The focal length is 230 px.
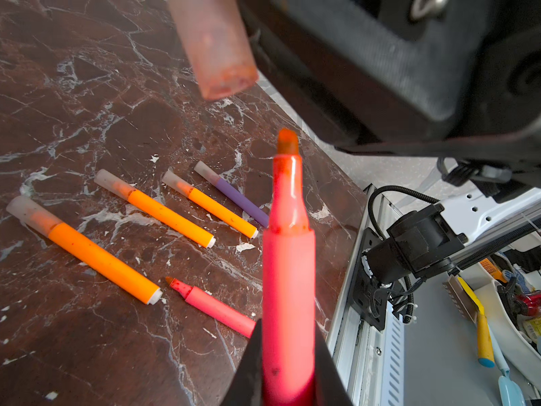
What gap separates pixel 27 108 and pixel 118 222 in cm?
15.4

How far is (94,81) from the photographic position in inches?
13.02

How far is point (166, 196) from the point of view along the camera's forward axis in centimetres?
28.6

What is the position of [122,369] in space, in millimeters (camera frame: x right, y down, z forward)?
(-111, 118, 182)

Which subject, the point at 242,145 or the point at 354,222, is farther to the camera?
the point at 354,222

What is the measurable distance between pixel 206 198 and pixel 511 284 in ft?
2.493

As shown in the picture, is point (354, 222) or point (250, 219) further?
point (354, 222)

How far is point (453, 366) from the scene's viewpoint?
378 mm

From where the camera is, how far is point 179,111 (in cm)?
38.6

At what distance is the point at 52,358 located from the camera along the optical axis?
0.555ft

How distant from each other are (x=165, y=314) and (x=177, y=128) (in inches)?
9.98

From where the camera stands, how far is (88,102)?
12.00 inches

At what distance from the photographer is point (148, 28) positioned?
19.00 inches

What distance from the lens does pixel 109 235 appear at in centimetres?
23.1

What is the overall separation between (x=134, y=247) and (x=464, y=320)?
655 millimetres

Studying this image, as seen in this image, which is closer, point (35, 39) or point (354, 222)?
point (35, 39)

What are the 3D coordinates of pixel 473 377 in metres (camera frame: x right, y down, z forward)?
(0.372, 0.297, 0.387)

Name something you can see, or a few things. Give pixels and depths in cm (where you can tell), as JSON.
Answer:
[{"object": "red-pink pen", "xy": [288, 263]}, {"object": "capped purple pen", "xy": [236, 195], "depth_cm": 32.9}, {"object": "pen cap", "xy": [214, 49], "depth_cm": 5.8}]
